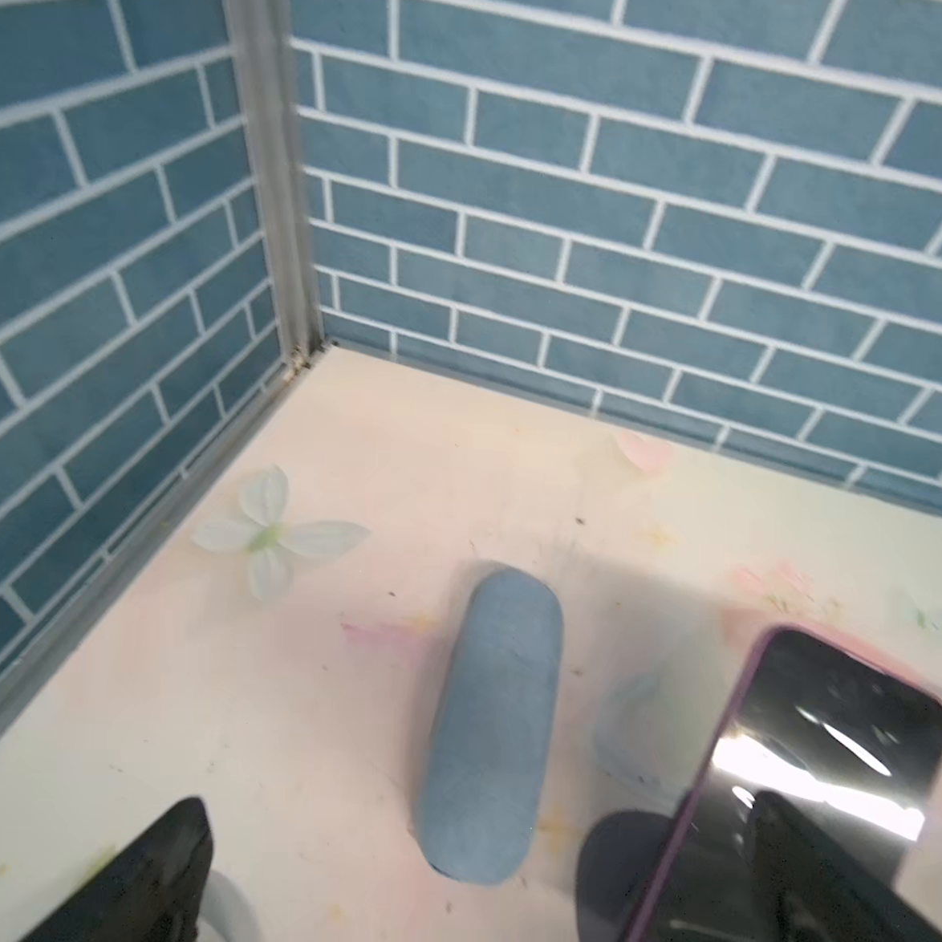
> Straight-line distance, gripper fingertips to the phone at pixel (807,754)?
17.1 cm
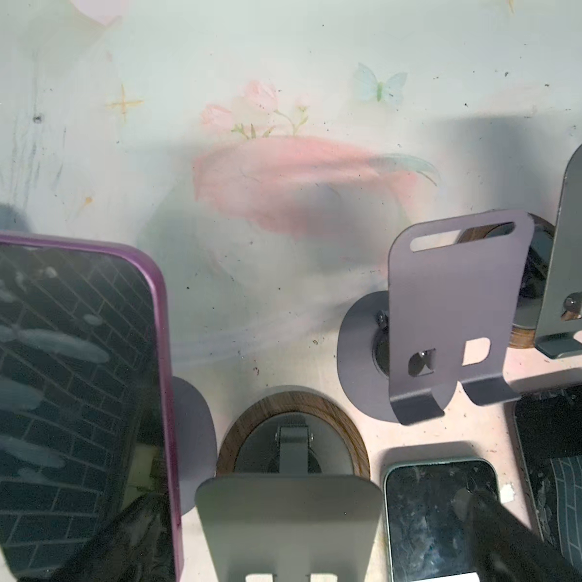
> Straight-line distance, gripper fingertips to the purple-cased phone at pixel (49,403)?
8.6 cm
